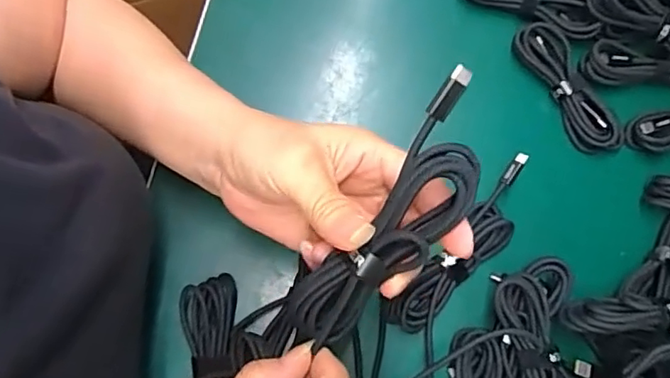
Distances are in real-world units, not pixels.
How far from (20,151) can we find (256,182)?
10.7 cm

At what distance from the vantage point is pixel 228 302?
38.1cm

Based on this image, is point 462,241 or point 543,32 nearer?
point 462,241

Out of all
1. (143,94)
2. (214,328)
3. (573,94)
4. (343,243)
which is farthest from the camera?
(573,94)

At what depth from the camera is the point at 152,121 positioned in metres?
0.321

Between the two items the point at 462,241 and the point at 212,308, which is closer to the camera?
the point at 462,241

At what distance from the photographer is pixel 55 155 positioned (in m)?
0.275

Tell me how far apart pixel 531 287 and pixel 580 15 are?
226 mm

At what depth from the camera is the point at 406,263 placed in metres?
0.248

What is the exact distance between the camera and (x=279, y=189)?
26.4 centimetres

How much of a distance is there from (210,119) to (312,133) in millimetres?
69

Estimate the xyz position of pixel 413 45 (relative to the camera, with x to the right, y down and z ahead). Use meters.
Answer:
(0.066, -0.121, 0.469)

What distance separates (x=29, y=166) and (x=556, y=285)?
1.061ft

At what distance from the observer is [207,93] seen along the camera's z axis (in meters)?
0.322

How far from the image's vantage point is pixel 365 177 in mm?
277

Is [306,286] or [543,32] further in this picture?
[543,32]

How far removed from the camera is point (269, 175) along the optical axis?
0.264 m

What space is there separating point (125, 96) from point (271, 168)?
0.121 metres

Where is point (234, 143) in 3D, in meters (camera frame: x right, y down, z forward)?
(-0.051, -0.023, 0.283)

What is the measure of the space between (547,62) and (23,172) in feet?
1.207

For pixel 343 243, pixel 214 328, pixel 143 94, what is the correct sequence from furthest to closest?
pixel 214 328, pixel 143 94, pixel 343 243

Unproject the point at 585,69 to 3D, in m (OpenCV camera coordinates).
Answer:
(0.197, -0.093, 0.437)

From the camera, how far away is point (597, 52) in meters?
0.433
